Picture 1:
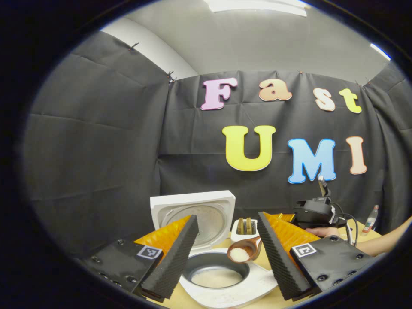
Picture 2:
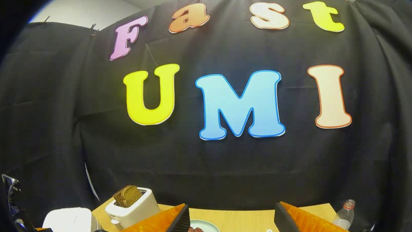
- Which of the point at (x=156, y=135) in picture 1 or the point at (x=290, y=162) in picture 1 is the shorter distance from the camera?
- the point at (x=290, y=162) in picture 1
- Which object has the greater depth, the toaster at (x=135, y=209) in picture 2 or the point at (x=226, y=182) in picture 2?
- the point at (x=226, y=182) in picture 2
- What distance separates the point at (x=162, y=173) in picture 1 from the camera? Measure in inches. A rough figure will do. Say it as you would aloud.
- forty inches
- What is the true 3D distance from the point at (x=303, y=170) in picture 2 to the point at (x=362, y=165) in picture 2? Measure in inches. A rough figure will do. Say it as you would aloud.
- twelve inches
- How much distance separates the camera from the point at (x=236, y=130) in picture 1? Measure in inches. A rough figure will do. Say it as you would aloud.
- thirty-six inches
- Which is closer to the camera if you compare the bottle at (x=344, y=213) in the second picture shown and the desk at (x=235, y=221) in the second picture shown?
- the bottle
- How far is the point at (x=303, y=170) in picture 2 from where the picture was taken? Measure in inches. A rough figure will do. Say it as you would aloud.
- twenty-two inches
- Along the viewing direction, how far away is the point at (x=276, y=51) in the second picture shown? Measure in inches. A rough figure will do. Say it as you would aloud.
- twenty-five inches
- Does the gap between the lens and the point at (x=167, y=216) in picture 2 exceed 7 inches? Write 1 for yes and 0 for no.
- 0
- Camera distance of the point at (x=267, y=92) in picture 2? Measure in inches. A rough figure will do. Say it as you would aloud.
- twenty-four inches
